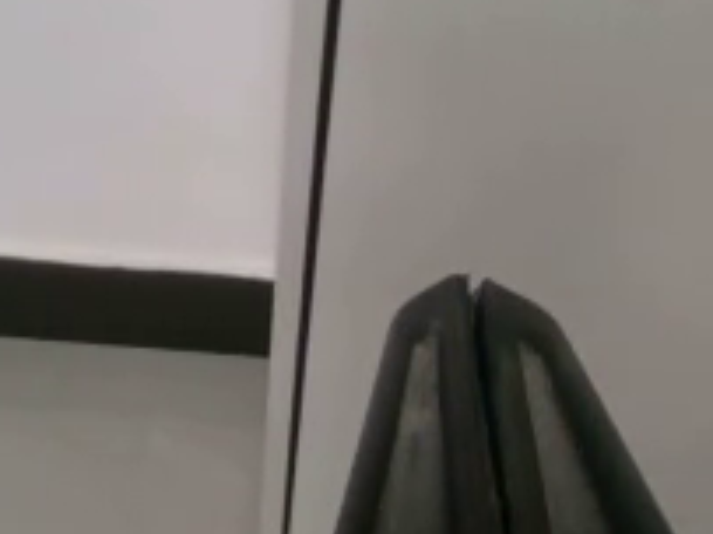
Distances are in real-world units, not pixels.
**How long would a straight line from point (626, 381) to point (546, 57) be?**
approximately 0.145 metres

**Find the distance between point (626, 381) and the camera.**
approximately 0.419 metres

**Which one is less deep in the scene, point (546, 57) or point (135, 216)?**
point (546, 57)

